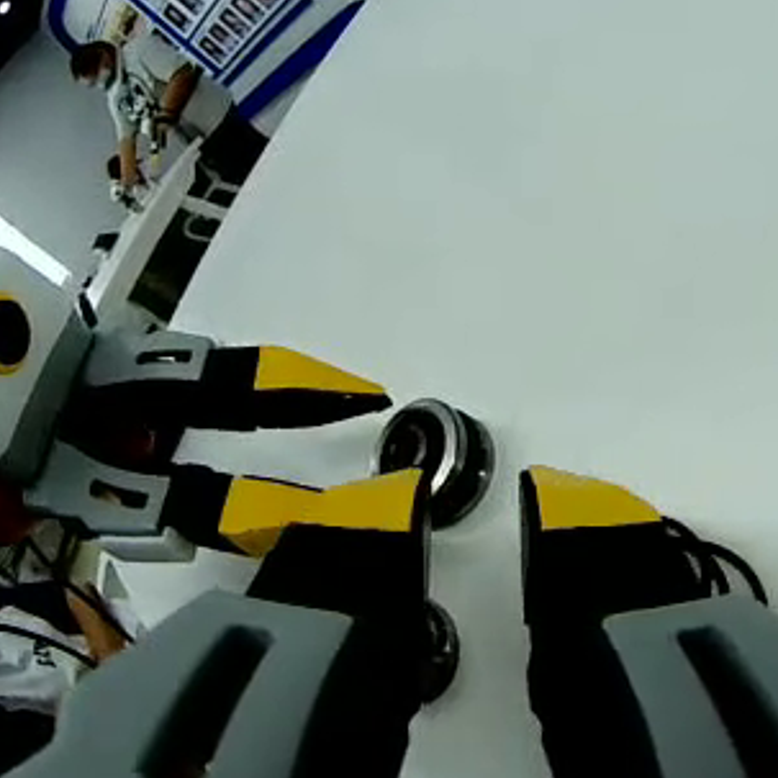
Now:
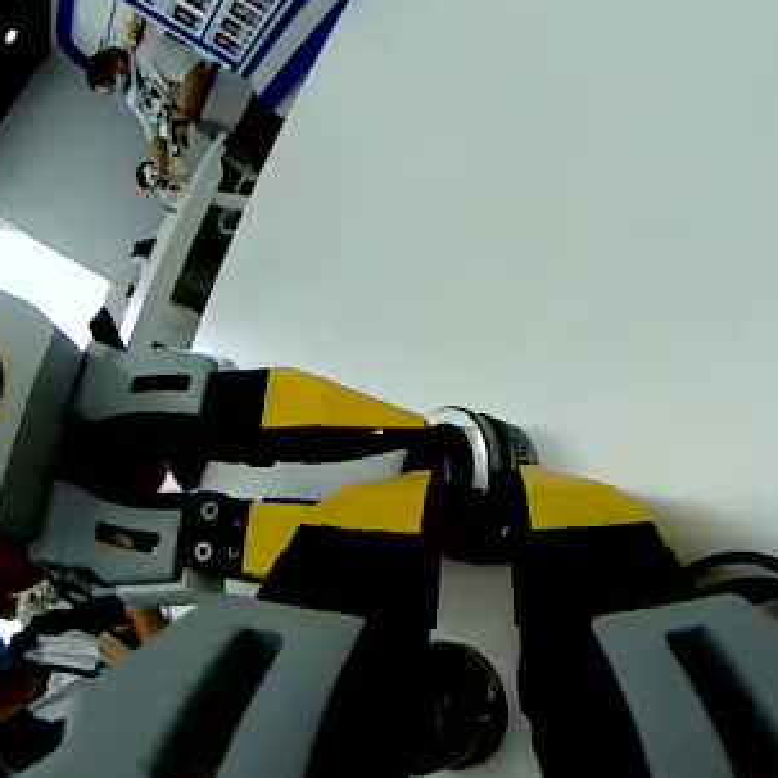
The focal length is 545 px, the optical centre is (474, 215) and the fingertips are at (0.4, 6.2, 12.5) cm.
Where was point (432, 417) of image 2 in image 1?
[418, 401]
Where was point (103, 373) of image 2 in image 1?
[111, 347]
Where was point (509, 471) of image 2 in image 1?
[483, 462]
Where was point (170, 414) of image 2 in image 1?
[174, 380]
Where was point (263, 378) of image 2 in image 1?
[254, 354]
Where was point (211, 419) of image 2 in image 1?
[206, 387]
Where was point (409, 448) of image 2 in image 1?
[392, 436]
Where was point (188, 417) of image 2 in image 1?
[190, 383]
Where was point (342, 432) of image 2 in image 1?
[321, 396]
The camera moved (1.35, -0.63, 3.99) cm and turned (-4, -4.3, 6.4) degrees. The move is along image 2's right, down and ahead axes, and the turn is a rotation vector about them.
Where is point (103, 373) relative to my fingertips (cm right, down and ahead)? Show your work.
Match in image 1: (111, 347)
Lens distortion: too large to triangulate
Depth ≈ 15.2 cm
Right of the camera ≈ -12.9 cm
Down from the camera ≈ 5.5 cm
From the fingertips = (right, down, depth) - fingertips = (-12.9, 5.5, 15.2) - (0.4, 6.2, 12.5) = (-13.3, -0.7, 2.7) cm
Would closing now pinch that exact spot? no
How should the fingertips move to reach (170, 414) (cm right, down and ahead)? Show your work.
Match in image 1: (174, 380)
Lens distortion: too large to triangulate
Depth ≈ 14.1 cm
Right of the camera ≈ -9.4 cm
Down from the camera ≈ 6.1 cm
From the fingertips = (right, down, depth) - fingertips = (-9.4, 6.1, 14.1) - (0.4, 6.2, 12.5) = (-9.8, -0.1, 1.6) cm
Would closing now pinch that exact spot? no
